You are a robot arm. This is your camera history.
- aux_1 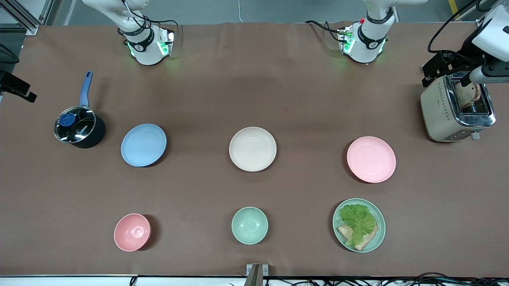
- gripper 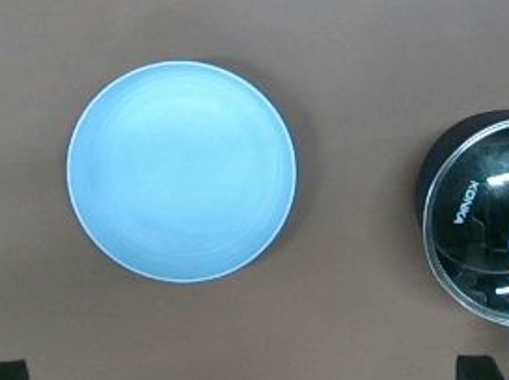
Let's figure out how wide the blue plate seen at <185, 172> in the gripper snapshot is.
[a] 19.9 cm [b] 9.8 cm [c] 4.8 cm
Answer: a
